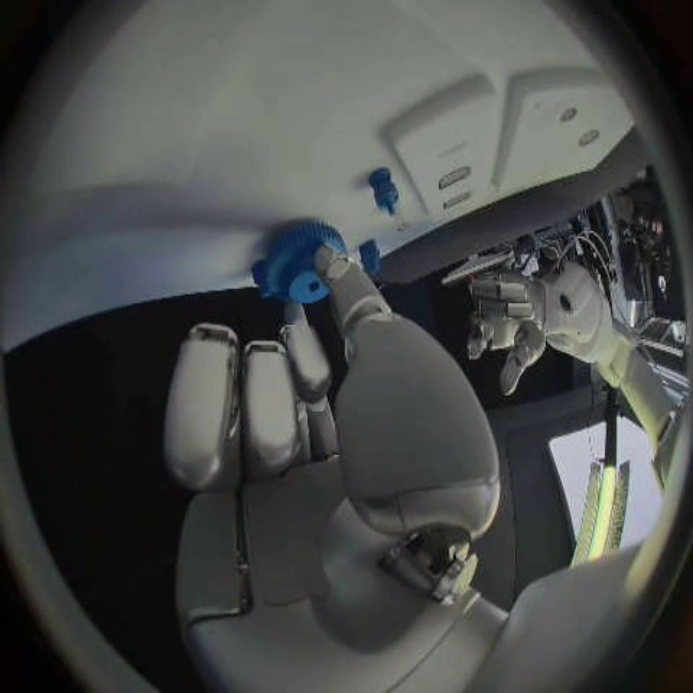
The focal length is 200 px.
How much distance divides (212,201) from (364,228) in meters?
0.123

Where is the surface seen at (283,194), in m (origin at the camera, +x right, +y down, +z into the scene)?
(-0.030, -0.063, 0.086)

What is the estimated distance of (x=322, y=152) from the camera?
6.9 centimetres

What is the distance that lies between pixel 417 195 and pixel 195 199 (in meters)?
0.142

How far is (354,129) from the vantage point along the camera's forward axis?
61mm

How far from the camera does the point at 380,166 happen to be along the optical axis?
0.088 meters

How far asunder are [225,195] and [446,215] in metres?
0.189

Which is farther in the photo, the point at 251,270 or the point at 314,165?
the point at 251,270

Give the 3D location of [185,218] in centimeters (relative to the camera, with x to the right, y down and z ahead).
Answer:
(-7.4, -4.8, 6.6)

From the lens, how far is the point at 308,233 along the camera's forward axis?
11.7cm

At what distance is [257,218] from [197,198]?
3.8 cm

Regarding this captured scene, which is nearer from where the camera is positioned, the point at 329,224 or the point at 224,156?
the point at 224,156

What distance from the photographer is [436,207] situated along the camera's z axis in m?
0.132

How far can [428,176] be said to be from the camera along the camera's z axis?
9.3 centimetres

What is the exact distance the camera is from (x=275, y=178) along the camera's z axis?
0.240 ft

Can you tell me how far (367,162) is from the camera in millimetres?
82

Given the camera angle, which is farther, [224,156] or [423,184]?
[423,184]
